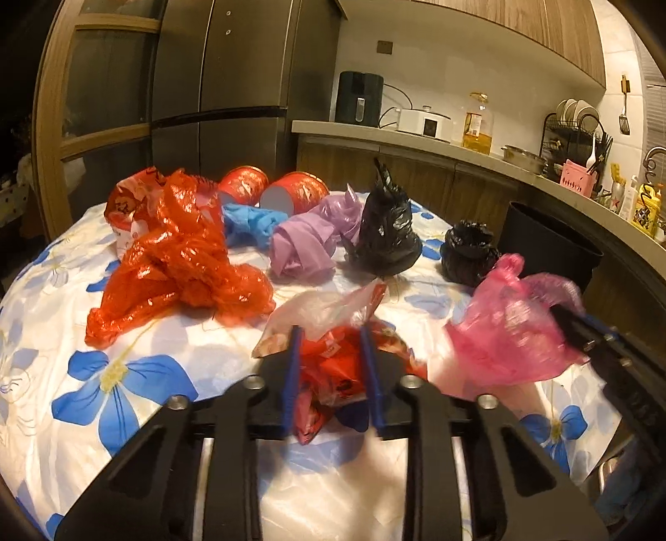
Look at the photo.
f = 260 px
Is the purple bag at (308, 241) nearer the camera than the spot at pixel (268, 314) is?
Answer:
no
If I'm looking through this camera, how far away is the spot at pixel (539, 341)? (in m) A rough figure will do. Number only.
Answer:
0.10
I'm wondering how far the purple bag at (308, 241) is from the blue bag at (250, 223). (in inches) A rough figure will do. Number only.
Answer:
3
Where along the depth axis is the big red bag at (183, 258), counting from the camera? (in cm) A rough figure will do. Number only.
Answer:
14
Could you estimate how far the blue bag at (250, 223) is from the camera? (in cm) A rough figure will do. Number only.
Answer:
24
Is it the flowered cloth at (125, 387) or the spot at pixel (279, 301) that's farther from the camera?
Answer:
spot at pixel (279, 301)
